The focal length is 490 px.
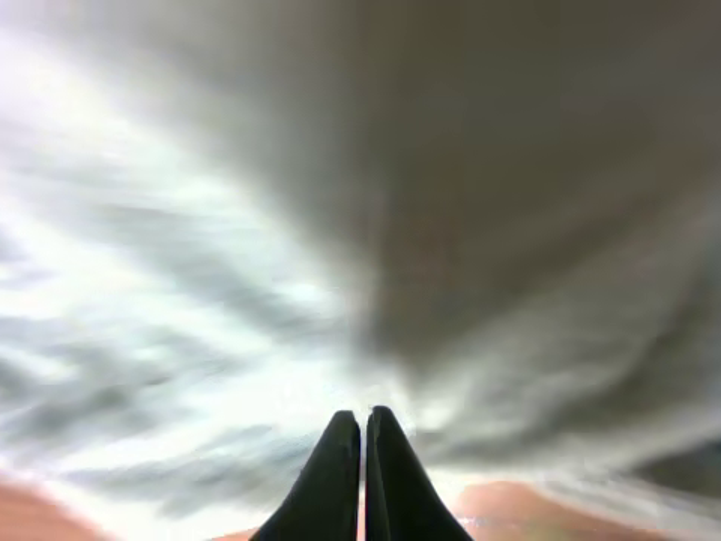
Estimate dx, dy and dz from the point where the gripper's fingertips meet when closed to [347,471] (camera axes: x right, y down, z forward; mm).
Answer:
(-2, -6, -26)

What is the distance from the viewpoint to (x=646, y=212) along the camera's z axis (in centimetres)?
8.5

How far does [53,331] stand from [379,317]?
9.6 centimetres

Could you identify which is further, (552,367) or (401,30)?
(552,367)

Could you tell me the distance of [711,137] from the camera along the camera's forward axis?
0.077m

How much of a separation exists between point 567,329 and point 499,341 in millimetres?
14

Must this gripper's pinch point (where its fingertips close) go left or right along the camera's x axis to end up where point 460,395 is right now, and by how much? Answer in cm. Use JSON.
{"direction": "right", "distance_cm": 2.4}

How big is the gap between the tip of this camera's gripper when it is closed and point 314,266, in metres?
0.039

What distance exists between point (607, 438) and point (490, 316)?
0.044m

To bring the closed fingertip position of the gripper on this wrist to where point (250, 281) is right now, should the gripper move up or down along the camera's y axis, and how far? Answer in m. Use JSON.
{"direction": "up", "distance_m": 0.032}

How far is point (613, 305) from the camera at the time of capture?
3.80 inches

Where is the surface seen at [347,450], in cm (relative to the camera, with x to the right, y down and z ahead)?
(-0.2, 2.8, 7.5)

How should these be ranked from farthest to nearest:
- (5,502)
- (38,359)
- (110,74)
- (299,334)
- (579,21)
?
(5,502), (38,359), (299,334), (110,74), (579,21)

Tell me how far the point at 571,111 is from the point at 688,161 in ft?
0.070

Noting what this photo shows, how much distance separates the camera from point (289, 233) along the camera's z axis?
10.4cm

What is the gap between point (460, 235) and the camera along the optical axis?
0.095 metres

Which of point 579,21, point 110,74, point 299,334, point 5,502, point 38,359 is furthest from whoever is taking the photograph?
point 5,502

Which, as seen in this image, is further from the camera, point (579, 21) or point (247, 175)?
point (247, 175)

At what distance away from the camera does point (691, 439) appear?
109 mm

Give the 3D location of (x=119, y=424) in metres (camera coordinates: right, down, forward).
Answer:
(-0.076, 0.049, 0.154)

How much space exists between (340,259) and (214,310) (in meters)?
0.037

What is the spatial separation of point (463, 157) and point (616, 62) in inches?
1.08

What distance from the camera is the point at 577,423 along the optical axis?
0.374ft

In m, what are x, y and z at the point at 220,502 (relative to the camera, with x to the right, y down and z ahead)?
(-0.047, 0.078, 0.164)

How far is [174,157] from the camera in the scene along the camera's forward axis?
3.93 inches

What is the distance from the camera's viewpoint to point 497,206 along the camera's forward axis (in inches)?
3.57
